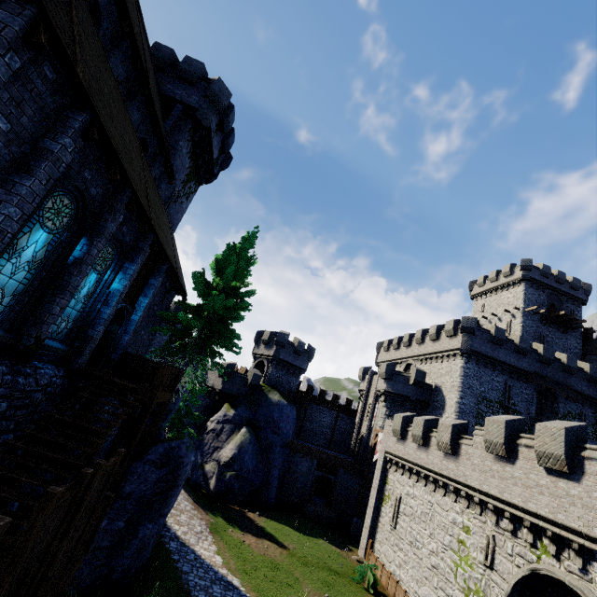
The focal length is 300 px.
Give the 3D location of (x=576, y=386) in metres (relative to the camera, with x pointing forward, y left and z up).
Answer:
(32.19, -29.92, -9.51)

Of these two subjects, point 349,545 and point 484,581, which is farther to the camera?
point 349,545

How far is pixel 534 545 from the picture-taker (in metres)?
13.3

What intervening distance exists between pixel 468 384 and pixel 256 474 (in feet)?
74.3

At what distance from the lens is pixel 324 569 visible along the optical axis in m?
20.4

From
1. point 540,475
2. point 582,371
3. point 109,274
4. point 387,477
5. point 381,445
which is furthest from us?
point 582,371

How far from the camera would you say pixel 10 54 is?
4918 mm

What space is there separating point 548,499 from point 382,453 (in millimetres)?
14869

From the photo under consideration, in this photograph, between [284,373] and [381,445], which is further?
[284,373]

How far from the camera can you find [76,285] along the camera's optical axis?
881 cm

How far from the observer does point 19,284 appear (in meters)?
7.45

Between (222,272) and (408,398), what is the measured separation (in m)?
25.6

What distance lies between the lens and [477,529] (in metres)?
16.1

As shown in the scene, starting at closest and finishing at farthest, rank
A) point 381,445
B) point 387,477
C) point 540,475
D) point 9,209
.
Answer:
point 9,209
point 540,475
point 387,477
point 381,445

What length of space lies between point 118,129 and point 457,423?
23.1 m

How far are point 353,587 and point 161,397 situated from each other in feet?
62.2

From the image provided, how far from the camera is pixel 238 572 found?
55.3 feet

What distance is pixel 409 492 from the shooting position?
2228cm

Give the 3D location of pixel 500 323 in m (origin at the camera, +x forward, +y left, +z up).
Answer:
(44.09, -29.83, -3.65)

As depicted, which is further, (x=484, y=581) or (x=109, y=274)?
(x=484, y=581)

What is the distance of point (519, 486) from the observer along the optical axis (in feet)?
47.1

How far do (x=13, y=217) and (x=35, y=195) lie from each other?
0.66 meters

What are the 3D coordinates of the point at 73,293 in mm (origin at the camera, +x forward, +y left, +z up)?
(8812, 6651, 151)
